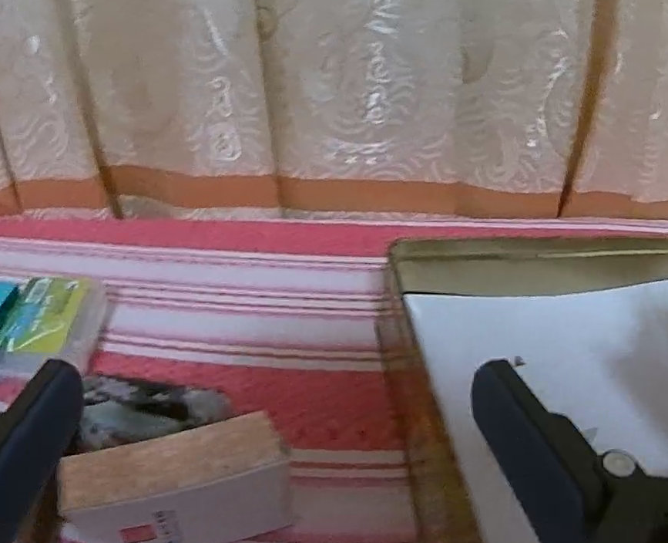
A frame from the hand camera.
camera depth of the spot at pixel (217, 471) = 14.1 centimetres.
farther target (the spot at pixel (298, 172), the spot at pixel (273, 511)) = The spot at pixel (298, 172).
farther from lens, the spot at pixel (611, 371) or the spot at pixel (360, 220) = The spot at pixel (360, 220).
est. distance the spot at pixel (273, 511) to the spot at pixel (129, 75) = 33.6 centimetres.
